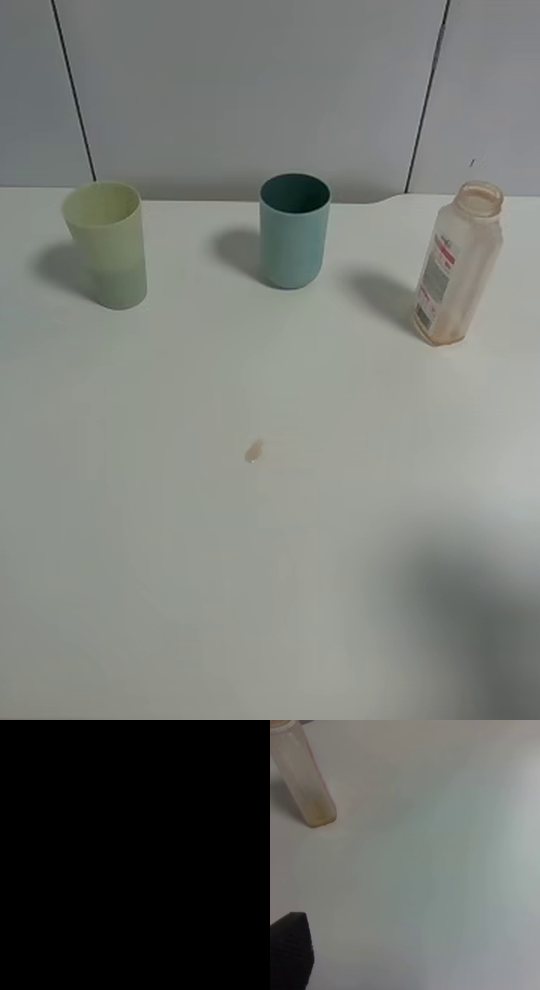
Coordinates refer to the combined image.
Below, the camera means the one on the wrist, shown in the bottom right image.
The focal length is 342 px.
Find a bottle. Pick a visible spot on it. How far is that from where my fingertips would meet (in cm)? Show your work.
Where the fingertips would meet: at (454, 940), depth ~ 12.0 cm
Bottle: at (302, 773), depth ~ 39.2 cm
Ahead = object depth - fingertip depth = 39.2 - 12.0 = 27.2 cm
Right of the fingertips ~ -16.6 cm
Down from the fingertips ~ -12.2 cm
Straight-line distance = sqrt(ahead**2 + right**2 + down**2) = sqrt(27.2**2 + (-16.6)**2 + (-12.2)**2) = 34.1 cm
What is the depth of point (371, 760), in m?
0.54
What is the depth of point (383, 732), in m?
0.59
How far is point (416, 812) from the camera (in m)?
0.47
